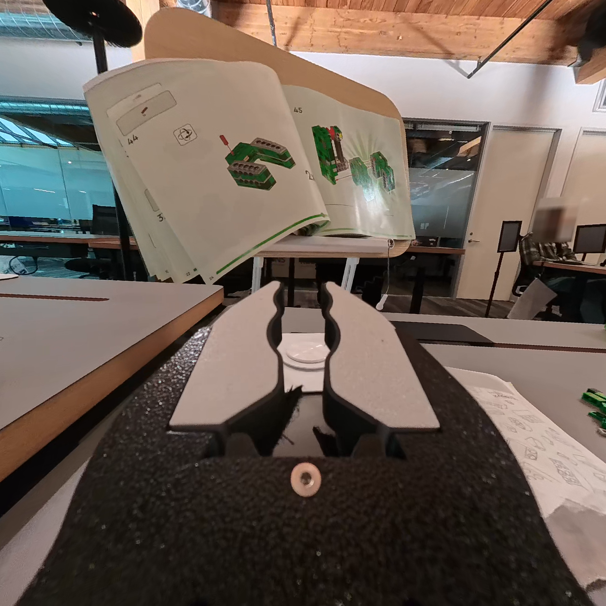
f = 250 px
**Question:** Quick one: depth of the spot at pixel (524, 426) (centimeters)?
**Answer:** about 21.7 centimeters

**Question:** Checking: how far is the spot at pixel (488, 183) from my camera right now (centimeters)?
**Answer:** about 362.5 centimeters

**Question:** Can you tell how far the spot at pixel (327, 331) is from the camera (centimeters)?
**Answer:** about 10.6 centimeters

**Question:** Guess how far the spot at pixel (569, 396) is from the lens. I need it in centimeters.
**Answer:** about 30.8 centimeters

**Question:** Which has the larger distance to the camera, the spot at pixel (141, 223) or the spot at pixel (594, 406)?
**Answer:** the spot at pixel (594, 406)

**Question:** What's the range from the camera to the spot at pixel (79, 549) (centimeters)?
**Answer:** about 4.4 centimeters

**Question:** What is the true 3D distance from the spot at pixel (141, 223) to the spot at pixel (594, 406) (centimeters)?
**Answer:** about 51.7 centimeters

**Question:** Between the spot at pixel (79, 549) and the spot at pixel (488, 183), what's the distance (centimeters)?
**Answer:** about 480.4 centimeters

